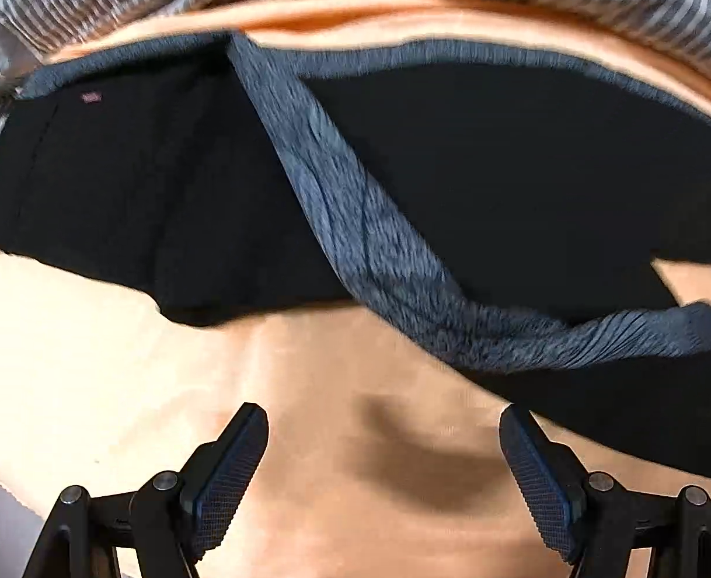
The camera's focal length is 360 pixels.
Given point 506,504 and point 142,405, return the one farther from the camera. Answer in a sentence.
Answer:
Between point 506,504 and point 142,405, the one lying at greater depth is point 142,405.
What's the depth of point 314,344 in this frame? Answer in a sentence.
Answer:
The camera is separated from point 314,344 by 16.7cm.
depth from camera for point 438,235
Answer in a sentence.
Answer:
The distance from the camera to point 438,235 is 17.1cm.
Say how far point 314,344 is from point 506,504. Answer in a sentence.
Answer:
Measured point to point, point 314,344 and point 506,504 are 12.6cm apart.
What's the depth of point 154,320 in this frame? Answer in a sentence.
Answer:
Seen from the camera, point 154,320 lies at a depth of 17.5cm.
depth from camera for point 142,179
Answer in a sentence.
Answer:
Point 142,179 is at a depth of 19.4cm.
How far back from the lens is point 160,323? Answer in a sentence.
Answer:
The distance from the camera to point 160,323 is 17.4cm.
